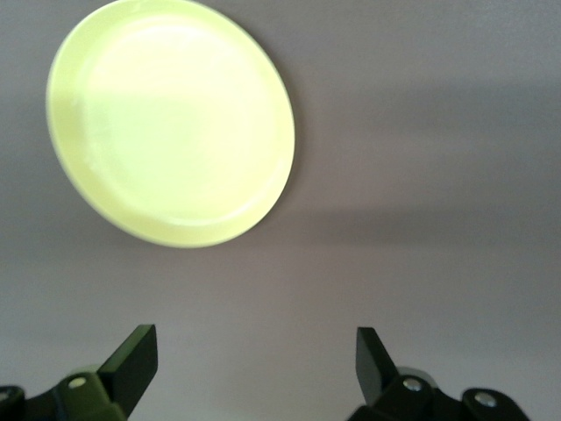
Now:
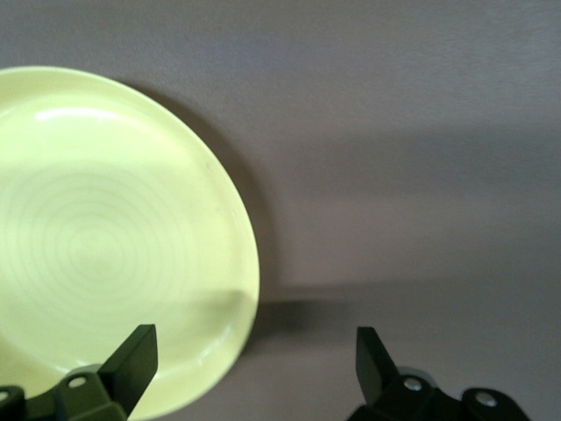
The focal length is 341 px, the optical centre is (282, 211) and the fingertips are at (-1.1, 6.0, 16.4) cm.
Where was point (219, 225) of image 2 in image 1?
[271, 126]
